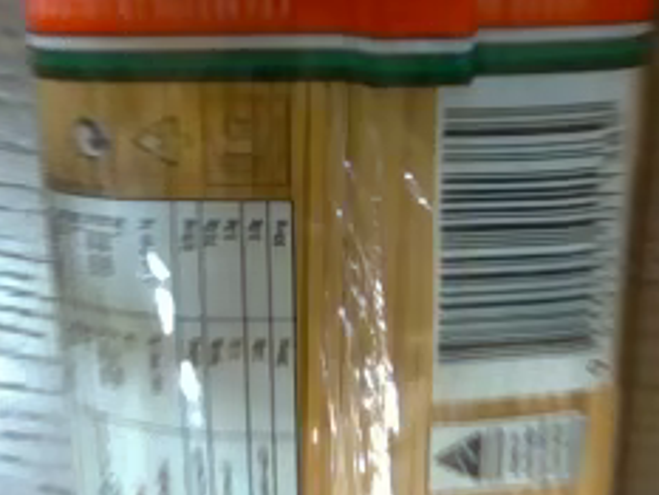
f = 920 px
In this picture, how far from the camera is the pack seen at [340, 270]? 12.0 centimeters
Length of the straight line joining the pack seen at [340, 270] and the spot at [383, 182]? 1.3 centimeters
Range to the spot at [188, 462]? 12.8 centimeters
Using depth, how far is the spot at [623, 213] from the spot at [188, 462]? 6.9 centimeters
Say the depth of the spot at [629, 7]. 11.5 centimeters
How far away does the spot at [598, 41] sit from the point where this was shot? 11.5 centimeters
